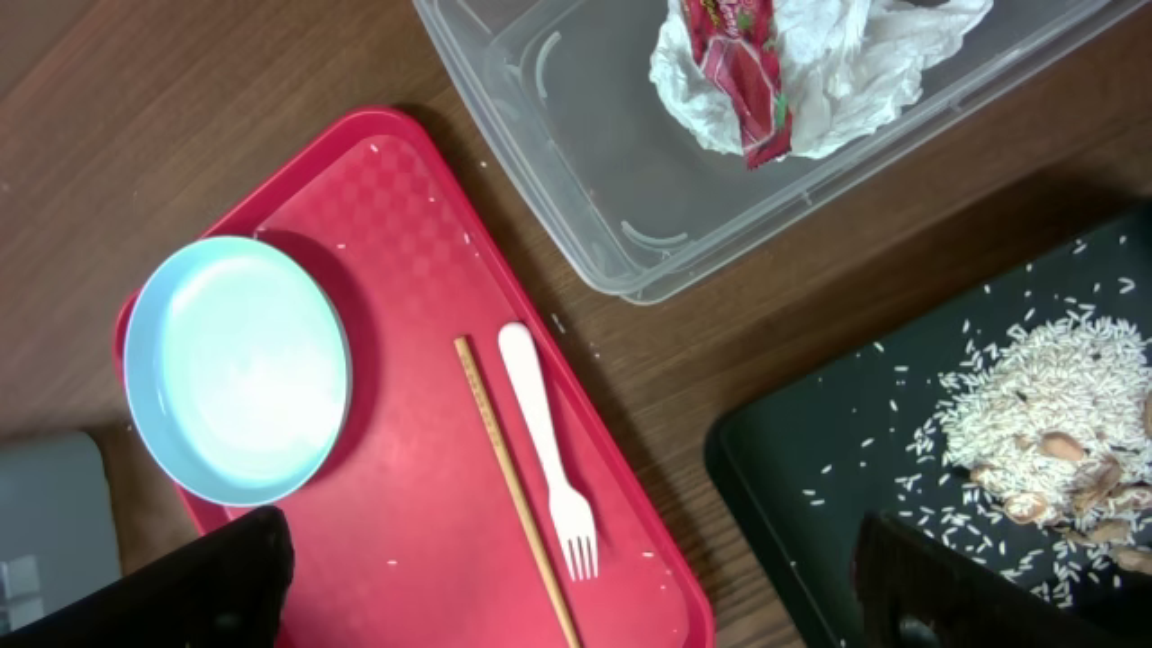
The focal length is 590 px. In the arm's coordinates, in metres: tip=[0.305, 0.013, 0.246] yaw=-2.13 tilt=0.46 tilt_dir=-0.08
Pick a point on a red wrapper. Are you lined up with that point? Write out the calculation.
Red wrapper: pixel (753, 74)
Spot straight below the gripper: (670, 371)
Gap right in the picture: about 0.042 m
Gap up in the picture: about 0.154 m
Picture right, in the arm's axes = (cos(yaw), sin(yaw)) = (cos(-2.13), sin(-2.13)) = (-0.531, -0.848)
Picture up, in the arm's axes = (-sin(yaw), cos(yaw)) = (0.848, -0.531)
Move = gap right * picture right + gap up * picture up = 0.042 * (-0.531, -0.848) + 0.154 * (0.848, -0.531) = (0.108, -0.117) m
New position = tip + move = (0.305, 0.013) + (0.108, -0.117) = (0.413, -0.104) m
Distance to move = sqrt(0.108^2 + (-0.117)^2) = 0.159 m
Lined up (within 0.02 m)? 0.159 >= 0.02, so no
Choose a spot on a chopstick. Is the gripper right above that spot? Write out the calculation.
Chopstick: pixel (461, 341)
Spot straight below the gripper: (670, 371)
Gap right in the picture: about -0.131 m
Gap up in the picture: about 0.016 m
Picture right, in the arm's axes = (cos(yaw), sin(yaw)) = (cos(-2.13), sin(-2.13)) = (-0.531, -0.848)
Picture up, in the arm's axes = (-sin(yaw), cos(yaw)) = (0.848, -0.531)
Move = gap right * picture right + gap up * picture up = -0.131 * (-0.531, -0.848) + 0.016 * (0.848, -0.531) = (0.083, 0.103) m
New position = tip + move = (0.305, 0.013) + (0.083, 0.103) = (0.388, 0.116) m
Distance to move = sqrt(0.083^2 + 0.103^2) = 0.132 m
Lined up (within 0.02 m)? 0.132 >= 0.02, so no
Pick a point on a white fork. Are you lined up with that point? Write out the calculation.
White fork: pixel (573, 521)
Spot straight below the gripper: (670, 371)
Gap right in the picture: about -0.058 m
Gap up in the picture: about -0.093 m
Picture right, in the arm's axes = (cos(yaw), sin(yaw)) = (cos(-2.13), sin(-2.13)) = (-0.531, -0.848)
Picture up, in the arm's axes = (-sin(yaw), cos(yaw)) = (0.848, -0.531)
Move = gap right * picture right + gap up * picture up = -0.058 * (-0.531, -0.848) + (-0.093) * (0.848, -0.531) = (-0.048, 0.099) m
New position = tip + move = (0.305, 0.013) + (-0.048, 0.099) = (0.257, 0.112) m
Distance to move = sqrt((-0.048)^2 + 0.099^2) = 0.110 m
Lined up (within 0.02 m)? 0.110 >= 0.02, so no
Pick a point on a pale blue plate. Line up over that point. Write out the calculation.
Pale blue plate: pixel (238, 375)
Spot straight below the gripper: (670, 371)
Gap right in the picture: about -0.305 m
Gap up in the picture: about -0.013 m
Picture right, in the arm's axes = (cos(yaw), sin(yaw)) = (cos(-2.13), sin(-2.13)) = (-0.531, -0.848)
Picture up, in the arm's axes = (-sin(yaw), cos(yaw)) = (0.848, -0.531)
Move = gap right * picture right + gap up * picture up = -0.305 * (-0.531, -0.848) + (-0.013) * (0.848, -0.531) = (0.151, 0.266) m
New position = tip + move = (0.305, 0.013) + (0.151, 0.266) = (0.456, 0.279) m
Distance to move = sqrt(0.151^2 + 0.266^2) = 0.306 m
Already lined up (within 0.02 m)? 0.306 >= 0.02, so no
